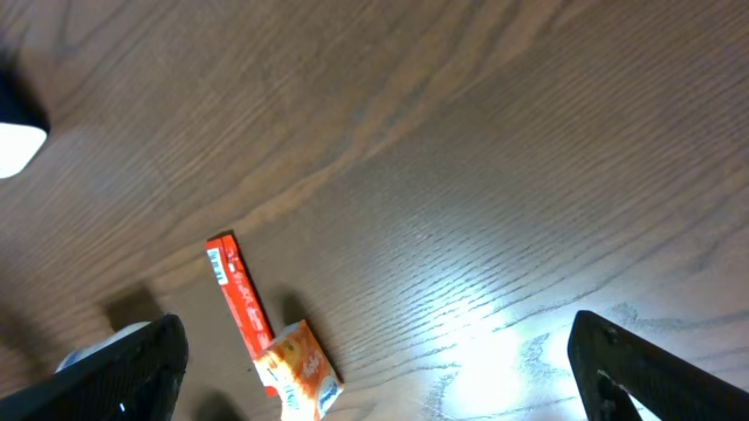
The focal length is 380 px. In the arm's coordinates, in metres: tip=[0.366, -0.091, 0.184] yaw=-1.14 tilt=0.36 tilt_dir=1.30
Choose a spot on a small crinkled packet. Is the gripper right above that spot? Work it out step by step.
Small crinkled packet: pixel (295, 368)
Going straight down, the gripper lands at: (446, 206)
Gap right in the picture ≈ -0.107 m
Gap up in the picture ≈ -0.128 m
Picture right, in the arm's axes = (cos(yaw), sin(yaw)) = (cos(-1.14), sin(-1.14)) = (0.418, -0.909)
Picture up, in the arm's axes = (-sin(yaw), cos(yaw)) = (0.909, 0.418)
Move = gap right * picture right + gap up * picture up = -0.107 * (0.418, -0.909) + (-0.128) * (0.909, 0.418) = (-0.161, 0.044) m
New position = tip + move = (0.366, -0.091) + (-0.161, 0.044) = (0.205, -0.047) m
Distance to move = sqrt((-0.161)^2 + 0.044^2) = 0.167 m
Lined up (within 0.02 m)? 0.167 >= 0.02, so no
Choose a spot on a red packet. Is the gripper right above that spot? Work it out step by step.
Red packet: pixel (232, 275)
Going straight down, the gripper lands at: (446, 206)
Gap right in the picture ≈ -0.185 m
Gap up in the picture ≈ -0.071 m
Picture right, in the arm's axes = (cos(yaw), sin(yaw)) = (cos(-1.14), sin(-1.14)) = (0.418, -0.909)
Picture up, in the arm's axes = (-sin(yaw), cos(yaw)) = (0.909, 0.418)
Move = gap right * picture right + gap up * picture up = -0.185 * (0.418, -0.909) + (-0.071) * (0.909, 0.418) = (-0.142, 0.138) m
New position = tip + move = (0.366, -0.091) + (-0.142, 0.138) = (0.224, 0.047) m
Distance to move = sqrt((-0.142)^2 + 0.138^2) = 0.198 m
Lined up (within 0.02 m)? 0.198 >= 0.02, so no
